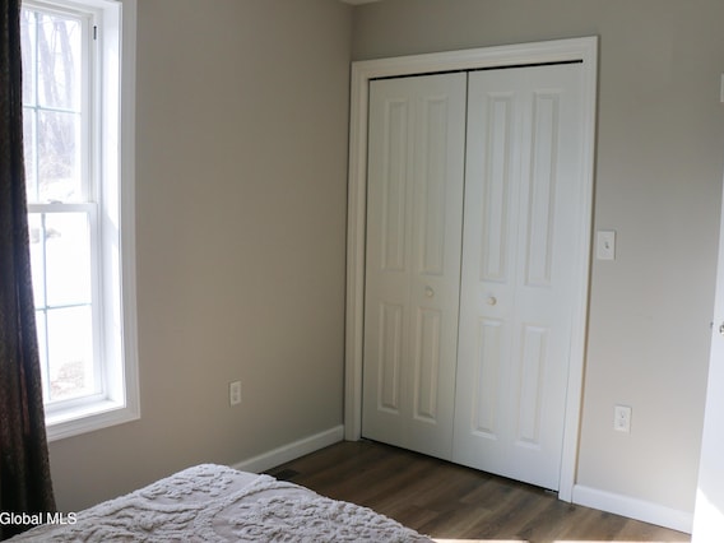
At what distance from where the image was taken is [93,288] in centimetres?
290

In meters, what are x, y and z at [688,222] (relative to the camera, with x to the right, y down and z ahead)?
(1.34, -0.20, 3.01)

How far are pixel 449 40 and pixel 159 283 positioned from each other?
185cm

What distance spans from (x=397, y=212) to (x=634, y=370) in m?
1.44

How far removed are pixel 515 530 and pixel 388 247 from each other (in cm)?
160

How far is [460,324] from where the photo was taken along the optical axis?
3.73 m

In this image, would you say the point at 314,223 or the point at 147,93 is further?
the point at 314,223

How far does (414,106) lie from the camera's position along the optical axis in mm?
3797

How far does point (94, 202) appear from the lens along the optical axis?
9.44 feet

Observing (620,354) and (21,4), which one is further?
(620,354)

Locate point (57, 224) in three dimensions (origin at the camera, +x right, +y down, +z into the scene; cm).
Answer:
(-115, -18, 276)

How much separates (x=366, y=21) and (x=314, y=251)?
128 cm

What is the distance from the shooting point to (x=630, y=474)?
322 cm

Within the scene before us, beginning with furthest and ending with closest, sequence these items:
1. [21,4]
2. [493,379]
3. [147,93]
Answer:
1. [493,379]
2. [147,93]
3. [21,4]

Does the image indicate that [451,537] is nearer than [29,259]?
No

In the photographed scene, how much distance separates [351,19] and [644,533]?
9.51 ft

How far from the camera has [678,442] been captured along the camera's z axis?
10.1 feet

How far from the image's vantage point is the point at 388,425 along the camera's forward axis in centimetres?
405

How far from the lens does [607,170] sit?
320 cm

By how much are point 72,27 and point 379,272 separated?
1971 millimetres

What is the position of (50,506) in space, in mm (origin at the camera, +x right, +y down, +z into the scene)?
(-1072, 809, 2504)

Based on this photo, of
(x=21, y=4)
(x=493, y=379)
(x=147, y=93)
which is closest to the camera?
(x=21, y=4)

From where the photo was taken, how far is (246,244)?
11.3ft
